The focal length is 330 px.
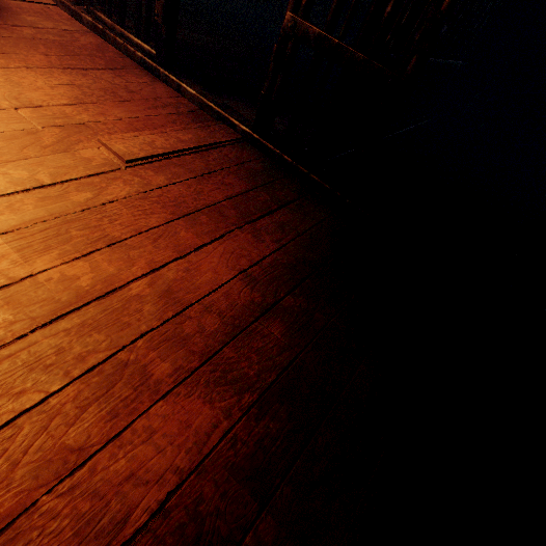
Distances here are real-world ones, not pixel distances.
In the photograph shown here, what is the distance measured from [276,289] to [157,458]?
37.4 inches

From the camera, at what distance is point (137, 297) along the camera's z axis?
1.39 meters

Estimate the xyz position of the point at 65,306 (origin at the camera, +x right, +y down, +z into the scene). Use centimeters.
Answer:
(-80, 13, 125)

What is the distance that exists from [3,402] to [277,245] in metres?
1.42

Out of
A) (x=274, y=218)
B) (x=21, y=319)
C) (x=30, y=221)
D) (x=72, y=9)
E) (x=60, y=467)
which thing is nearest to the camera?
(x=60, y=467)

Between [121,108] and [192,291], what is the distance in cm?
174

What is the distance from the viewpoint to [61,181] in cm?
172

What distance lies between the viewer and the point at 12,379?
3.34 feet

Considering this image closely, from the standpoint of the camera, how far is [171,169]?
2.14 meters

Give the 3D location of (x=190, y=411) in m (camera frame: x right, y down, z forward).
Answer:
(-0.29, 0.49, 1.13)

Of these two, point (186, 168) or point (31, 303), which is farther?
point (186, 168)

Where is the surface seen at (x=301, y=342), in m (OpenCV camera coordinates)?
(0.13, 0.32, 1.52)

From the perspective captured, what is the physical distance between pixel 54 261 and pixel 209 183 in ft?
3.54

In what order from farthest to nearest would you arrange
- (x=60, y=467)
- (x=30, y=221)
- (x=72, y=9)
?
(x=72, y=9), (x=30, y=221), (x=60, y=467)

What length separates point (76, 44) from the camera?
2959 mm

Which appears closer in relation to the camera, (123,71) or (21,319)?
(21,319)

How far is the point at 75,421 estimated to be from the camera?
994 millimetres

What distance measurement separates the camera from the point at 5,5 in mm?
3005

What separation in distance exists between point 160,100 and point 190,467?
2749 mm

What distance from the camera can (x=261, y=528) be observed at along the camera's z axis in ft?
3.15

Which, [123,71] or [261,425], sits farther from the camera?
[123,71]

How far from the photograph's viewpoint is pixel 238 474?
104cm

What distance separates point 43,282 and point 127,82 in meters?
2.19
